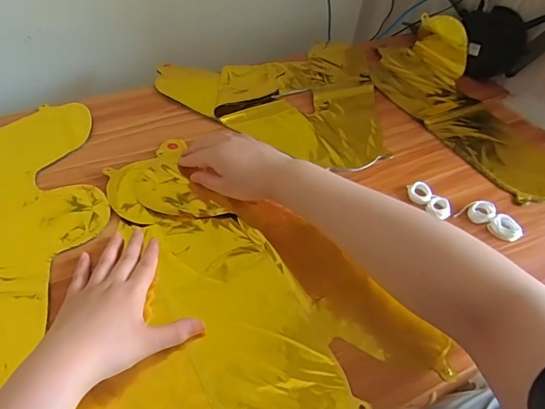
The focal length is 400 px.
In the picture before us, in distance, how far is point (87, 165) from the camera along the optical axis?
51.3cm

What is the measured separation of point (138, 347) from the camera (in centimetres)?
34.5

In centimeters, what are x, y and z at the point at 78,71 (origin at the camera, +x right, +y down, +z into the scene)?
(-55.9, -38.2, 108.3)

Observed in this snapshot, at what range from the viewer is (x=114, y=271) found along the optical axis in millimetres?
401

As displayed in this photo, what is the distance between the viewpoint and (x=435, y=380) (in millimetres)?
396

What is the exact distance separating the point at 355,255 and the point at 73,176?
359 mm

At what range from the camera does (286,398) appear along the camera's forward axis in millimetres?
365

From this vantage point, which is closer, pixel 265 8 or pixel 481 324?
pixel 481 324

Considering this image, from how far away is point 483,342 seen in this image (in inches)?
13.39

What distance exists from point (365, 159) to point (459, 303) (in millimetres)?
263

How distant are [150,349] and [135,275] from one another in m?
0.08

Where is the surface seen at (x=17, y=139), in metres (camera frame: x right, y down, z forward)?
(-0.353, -0.090, 0.517)

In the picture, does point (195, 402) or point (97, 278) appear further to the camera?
point (97, 278)

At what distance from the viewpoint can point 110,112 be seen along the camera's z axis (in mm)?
588

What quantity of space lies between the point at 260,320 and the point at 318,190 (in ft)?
0.47

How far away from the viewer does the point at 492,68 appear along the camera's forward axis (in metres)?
0.72

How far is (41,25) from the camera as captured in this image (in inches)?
39.95

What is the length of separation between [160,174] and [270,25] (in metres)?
0.56

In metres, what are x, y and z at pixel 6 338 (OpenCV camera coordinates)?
(-0.253, 0.126, 0.365)

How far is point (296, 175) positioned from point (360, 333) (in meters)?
0.17

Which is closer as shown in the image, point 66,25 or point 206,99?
point 206,99

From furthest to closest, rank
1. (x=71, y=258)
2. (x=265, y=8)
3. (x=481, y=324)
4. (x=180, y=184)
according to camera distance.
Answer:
(x=265, y=8) → (x=180, y=184) → (x=71, y=258) → (x=481, y=324)

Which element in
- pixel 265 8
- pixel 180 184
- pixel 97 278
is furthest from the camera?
pixel 265 8
